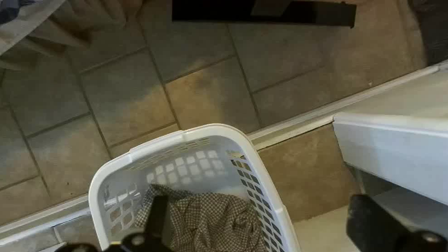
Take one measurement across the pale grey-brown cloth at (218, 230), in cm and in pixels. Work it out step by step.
Real size ≈ 37.8 cm
Endpoints: (143, 199), (264, 249)
Apparent size = √((264 − 143)² + (249 − 199)²) = 131 px
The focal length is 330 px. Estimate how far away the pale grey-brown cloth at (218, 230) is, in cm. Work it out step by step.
Depth = focal length × real size ÷ apparent size = 330 × 37.8 ÷ 131 = 95.2 cm
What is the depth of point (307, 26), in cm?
101.0
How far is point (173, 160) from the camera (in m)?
0.909
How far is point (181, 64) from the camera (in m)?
1.037
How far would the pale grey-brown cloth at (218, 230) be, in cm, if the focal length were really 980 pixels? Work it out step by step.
Depth = focal length × real size ÷ apparent size = 980 × 37.8 ÷ 131 = 282.8 cm
